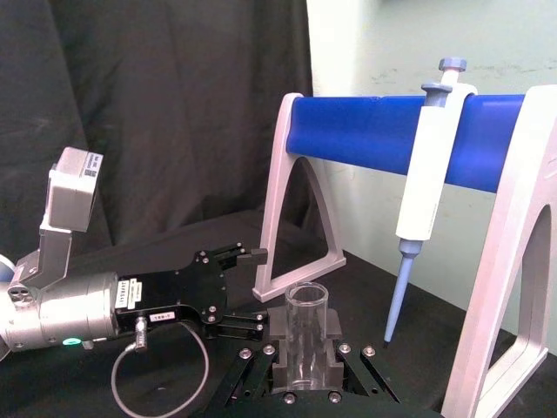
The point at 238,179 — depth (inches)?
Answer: Estimated at 31.7in.
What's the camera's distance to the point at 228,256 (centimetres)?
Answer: The depth is 36.2cm.
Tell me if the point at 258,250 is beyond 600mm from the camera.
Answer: No
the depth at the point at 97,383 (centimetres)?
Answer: It's 37.1cm away.
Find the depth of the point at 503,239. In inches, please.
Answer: Somewhere near 9.2in.
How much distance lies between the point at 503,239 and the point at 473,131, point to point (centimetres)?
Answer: About 8.2cm apart.
